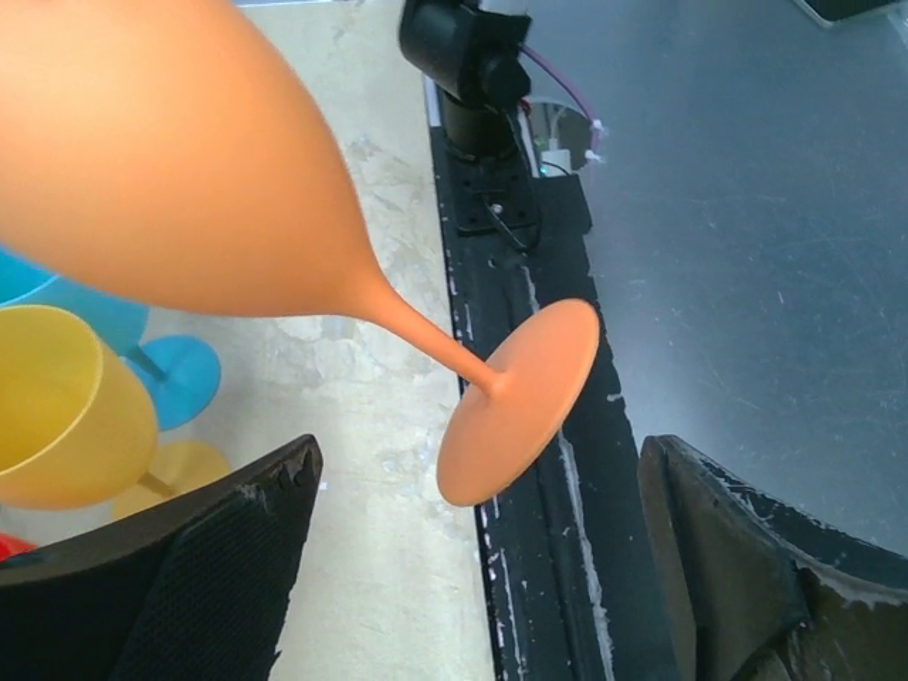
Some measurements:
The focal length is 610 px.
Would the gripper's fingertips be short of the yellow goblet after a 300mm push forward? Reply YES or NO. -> NO
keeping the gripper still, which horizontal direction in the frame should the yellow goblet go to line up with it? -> right
